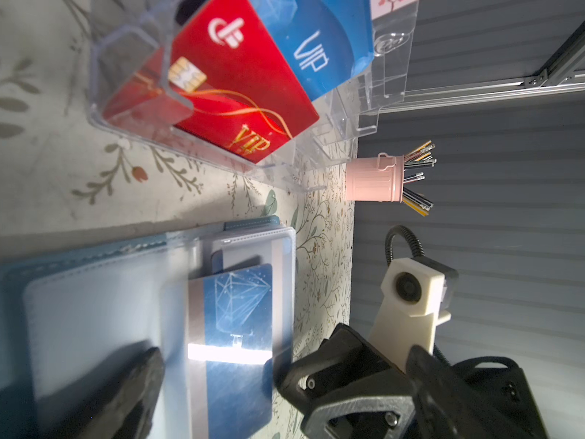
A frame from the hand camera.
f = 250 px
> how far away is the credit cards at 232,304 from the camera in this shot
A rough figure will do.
12 centimetres
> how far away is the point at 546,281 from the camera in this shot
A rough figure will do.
62 centimetres
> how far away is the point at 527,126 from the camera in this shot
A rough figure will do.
65 centimetres
